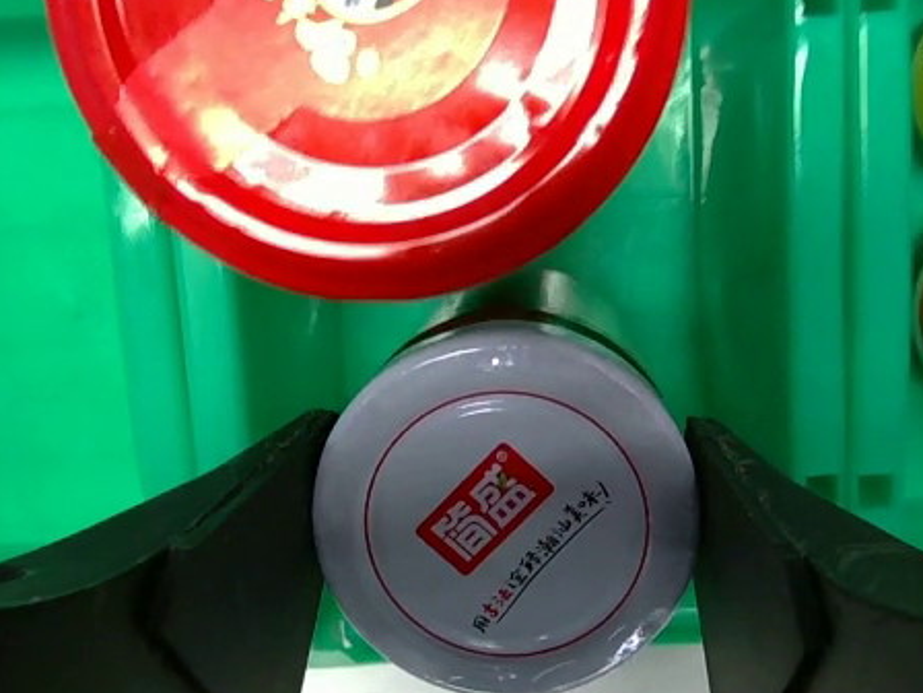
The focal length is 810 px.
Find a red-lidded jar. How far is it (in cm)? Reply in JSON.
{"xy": [367, 46], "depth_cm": 8.1}
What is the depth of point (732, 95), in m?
0.180
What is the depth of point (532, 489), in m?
0.120
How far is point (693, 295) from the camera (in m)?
0.220
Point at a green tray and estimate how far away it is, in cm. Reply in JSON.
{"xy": [23, 353], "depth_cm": 22.2}
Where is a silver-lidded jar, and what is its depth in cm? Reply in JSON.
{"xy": [507, 526], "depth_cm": 12.1}
